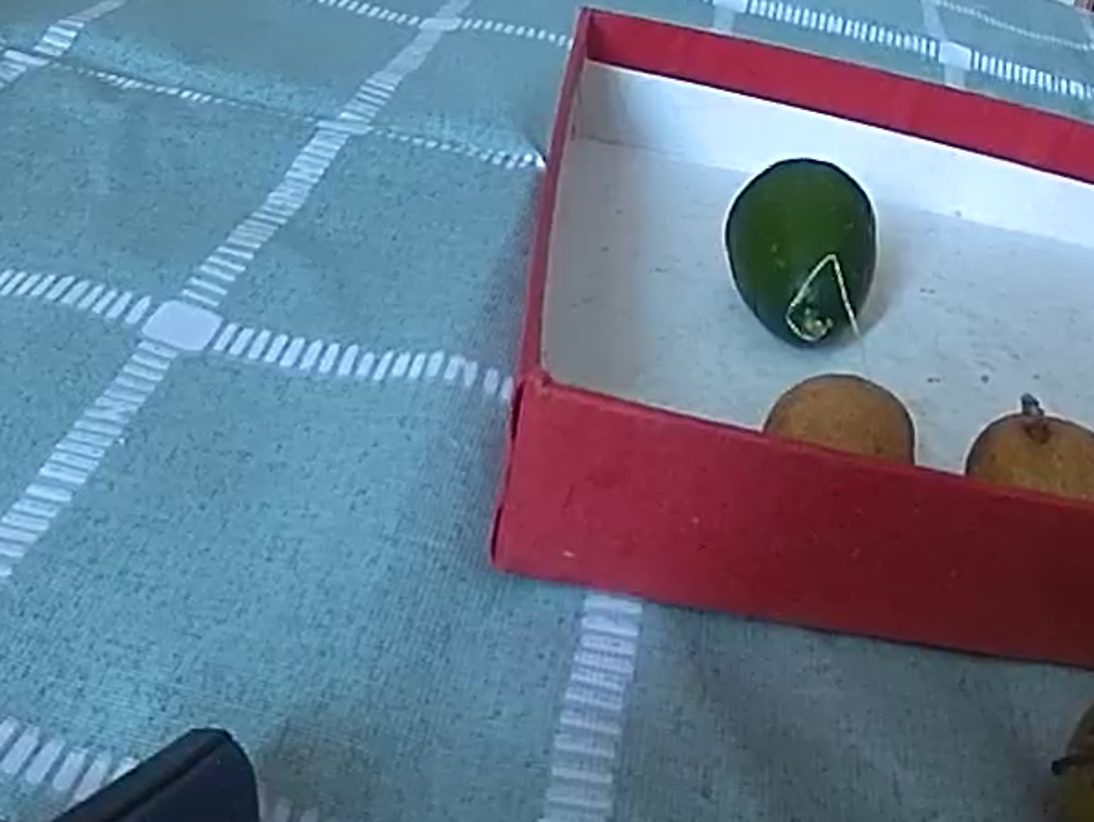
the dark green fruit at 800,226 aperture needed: 3 cm
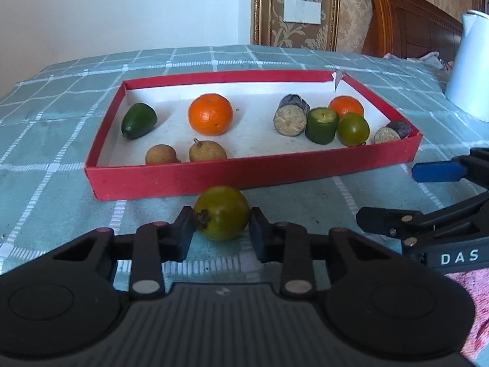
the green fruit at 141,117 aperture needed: 4 cm
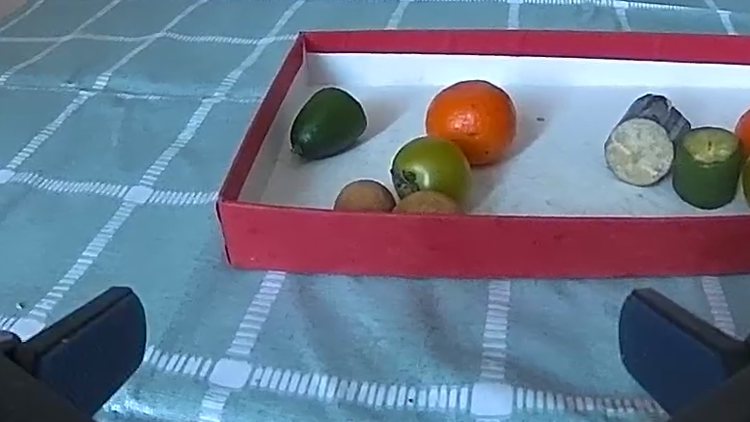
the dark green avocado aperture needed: 3 cm
